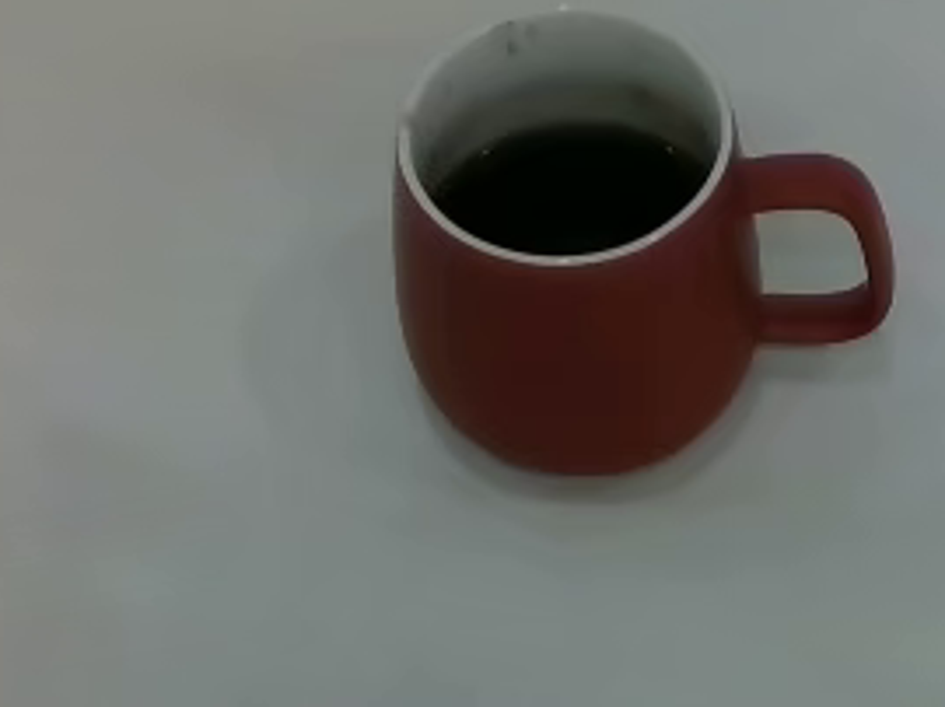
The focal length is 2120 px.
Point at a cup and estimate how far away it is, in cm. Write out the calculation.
Location: (572, 323)
Opposite edges: (490, 33), (722, 408)
Span in the image = √((722 − 490)² + (408 − 33)²) = 441 px
Actual span ≈ 11.0 cm
Distance = focal length × actual span ÷ span in the image = 2120 × 11.0 ÷ 441 = 52.9 cm
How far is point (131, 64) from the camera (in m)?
0.639
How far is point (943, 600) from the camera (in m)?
0.552
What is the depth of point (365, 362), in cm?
58.7
